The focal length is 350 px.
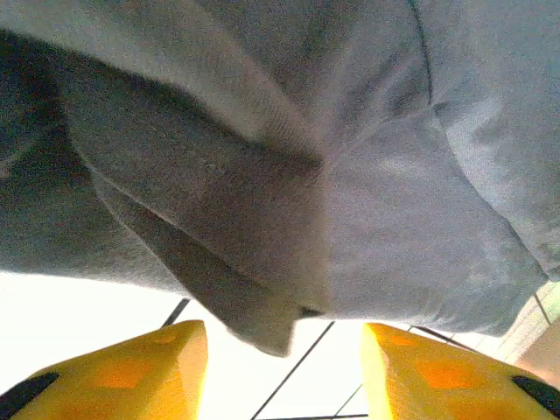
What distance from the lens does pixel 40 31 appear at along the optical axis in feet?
0.229

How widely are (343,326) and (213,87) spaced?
0.166 m

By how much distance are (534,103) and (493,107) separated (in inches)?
1.95

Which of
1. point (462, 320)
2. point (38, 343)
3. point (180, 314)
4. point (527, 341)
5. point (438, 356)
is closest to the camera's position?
point (438, 356)

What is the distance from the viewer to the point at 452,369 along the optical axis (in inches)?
2.80

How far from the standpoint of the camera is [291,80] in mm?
103

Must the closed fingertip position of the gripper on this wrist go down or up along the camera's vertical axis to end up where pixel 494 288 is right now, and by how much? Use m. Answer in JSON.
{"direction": "down", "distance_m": 0.036}

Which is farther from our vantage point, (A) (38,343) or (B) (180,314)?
(B) (180,314)

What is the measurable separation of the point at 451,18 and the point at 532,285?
34.1 centimetres

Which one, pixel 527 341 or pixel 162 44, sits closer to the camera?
pixel 162 44

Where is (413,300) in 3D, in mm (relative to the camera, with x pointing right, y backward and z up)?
(89, -227, -58)

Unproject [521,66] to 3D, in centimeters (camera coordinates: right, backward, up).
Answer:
(11.7, -16.5, 7.0)

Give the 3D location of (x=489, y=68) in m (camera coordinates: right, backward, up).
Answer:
(0.093, -0.151, 0.063)

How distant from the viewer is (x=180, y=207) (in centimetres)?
9.5

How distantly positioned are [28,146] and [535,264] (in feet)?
1.336

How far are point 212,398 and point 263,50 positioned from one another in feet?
0.533

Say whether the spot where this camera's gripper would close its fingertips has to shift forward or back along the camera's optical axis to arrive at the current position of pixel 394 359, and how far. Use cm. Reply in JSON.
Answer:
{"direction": "back", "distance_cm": 2.3}

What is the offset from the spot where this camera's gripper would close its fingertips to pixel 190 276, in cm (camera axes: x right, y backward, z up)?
(-2.8, -1.0, 1.5)

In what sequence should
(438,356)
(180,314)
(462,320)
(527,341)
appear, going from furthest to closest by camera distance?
(527,341) → (462,320) → (180,314) → (438,356)

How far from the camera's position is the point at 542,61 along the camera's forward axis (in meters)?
0.173

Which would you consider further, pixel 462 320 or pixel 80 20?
pixel 462 320

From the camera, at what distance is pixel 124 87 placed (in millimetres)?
82

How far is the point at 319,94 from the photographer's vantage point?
4.34 inches

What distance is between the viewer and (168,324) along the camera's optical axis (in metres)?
0.133

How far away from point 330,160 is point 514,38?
0.352ft

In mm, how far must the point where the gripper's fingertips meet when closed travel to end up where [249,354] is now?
87

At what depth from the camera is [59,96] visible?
7.8 centimetres
